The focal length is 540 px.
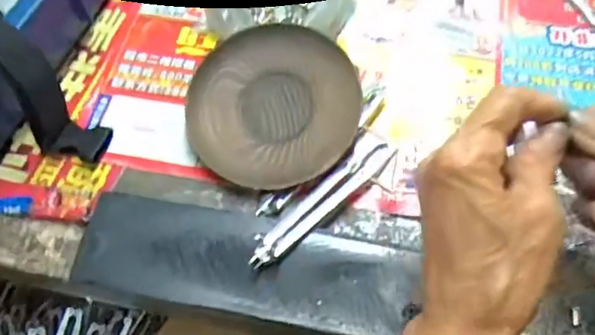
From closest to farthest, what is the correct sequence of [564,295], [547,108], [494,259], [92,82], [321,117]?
[494,259], [547,108], [564,295], [321,117], [92,82]

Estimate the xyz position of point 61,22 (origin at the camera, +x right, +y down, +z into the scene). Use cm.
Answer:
(-17.3, -10.6, 39.8)

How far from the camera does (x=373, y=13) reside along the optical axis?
42.2 centimetres

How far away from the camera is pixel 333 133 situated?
35.1 centimetres

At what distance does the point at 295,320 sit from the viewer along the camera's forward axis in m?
0.30

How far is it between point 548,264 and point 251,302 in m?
0.16

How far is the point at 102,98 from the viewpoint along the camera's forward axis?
0.40 m

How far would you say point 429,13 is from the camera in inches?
16.64

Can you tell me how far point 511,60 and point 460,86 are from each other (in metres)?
0.05

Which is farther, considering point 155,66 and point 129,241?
point 155,66

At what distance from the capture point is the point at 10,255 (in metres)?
0.34

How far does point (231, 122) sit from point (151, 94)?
0.07 metres

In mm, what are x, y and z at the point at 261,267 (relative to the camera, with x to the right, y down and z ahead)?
(-21, 57, 310)

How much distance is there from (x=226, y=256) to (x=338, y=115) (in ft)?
0.38

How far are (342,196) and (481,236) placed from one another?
135mm

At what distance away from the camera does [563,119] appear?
24.2 cm

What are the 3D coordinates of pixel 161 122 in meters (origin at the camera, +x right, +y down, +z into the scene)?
(-0.097, -0.032, 0.384)

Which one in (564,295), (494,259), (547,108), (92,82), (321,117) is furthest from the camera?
(92,82)

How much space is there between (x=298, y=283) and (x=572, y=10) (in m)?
0.30

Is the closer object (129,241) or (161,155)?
(129,241)

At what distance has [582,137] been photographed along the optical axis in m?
0.24

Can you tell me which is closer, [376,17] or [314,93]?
[314,93]

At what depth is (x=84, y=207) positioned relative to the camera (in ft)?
1.13
